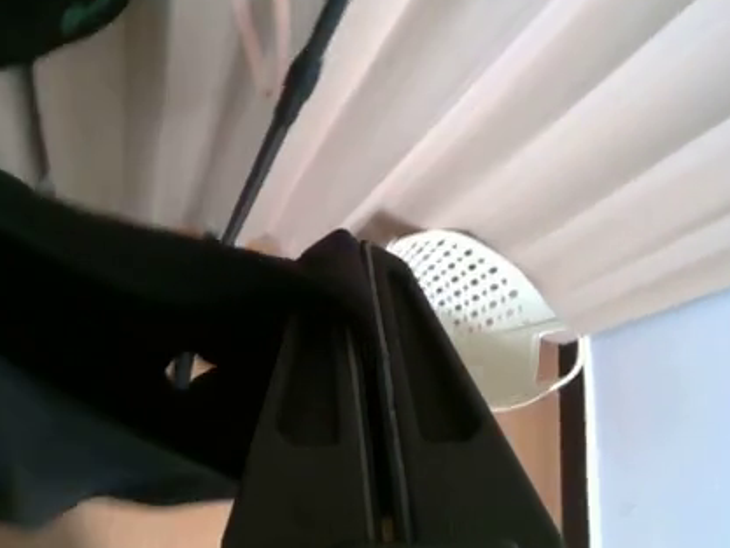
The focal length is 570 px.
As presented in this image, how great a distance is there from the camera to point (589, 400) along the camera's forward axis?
1.52 m

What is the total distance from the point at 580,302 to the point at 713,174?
51.2cm

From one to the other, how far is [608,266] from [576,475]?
574mm

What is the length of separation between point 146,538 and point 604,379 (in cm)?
115.2

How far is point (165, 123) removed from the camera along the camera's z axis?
92.2 cm

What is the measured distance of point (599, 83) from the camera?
0.82 m

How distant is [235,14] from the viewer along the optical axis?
2.608ft

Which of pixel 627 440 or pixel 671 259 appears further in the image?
pixel 627 440

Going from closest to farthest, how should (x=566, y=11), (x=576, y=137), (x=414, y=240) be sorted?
(x=566, y=11) → (x=576, y=137) → (x=414, y=240)

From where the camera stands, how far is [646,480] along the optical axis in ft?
4.31

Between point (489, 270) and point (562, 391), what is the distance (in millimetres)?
496

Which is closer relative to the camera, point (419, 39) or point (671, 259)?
point (419, 39)

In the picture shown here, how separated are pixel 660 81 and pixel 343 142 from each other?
497mm

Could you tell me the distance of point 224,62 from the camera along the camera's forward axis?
880 mm

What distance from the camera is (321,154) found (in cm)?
110.8

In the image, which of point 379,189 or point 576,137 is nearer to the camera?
point 576,137

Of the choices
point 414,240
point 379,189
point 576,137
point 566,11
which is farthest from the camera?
point 414,240

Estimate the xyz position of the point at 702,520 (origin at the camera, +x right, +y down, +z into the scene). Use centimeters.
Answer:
(66.7, 49.1, 117.5)

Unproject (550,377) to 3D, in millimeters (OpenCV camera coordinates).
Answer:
(508, 287, 1617)

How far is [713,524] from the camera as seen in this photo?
115.7 cm

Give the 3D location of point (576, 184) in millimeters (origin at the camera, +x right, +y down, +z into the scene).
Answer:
(367, -155, 1036)

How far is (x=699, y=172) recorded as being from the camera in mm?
965

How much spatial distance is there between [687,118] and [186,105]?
0.76 meters
